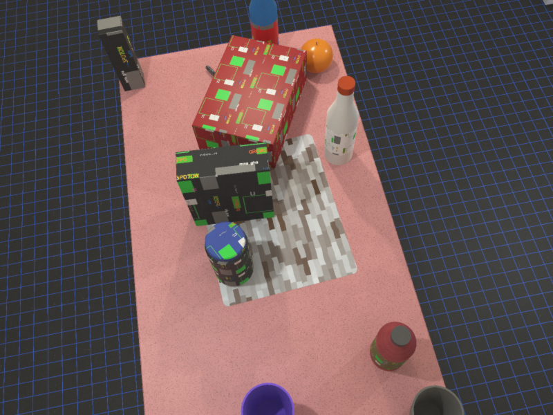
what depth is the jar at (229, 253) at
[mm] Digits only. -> 886
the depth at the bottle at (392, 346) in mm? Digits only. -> 835
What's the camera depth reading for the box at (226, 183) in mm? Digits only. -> 926
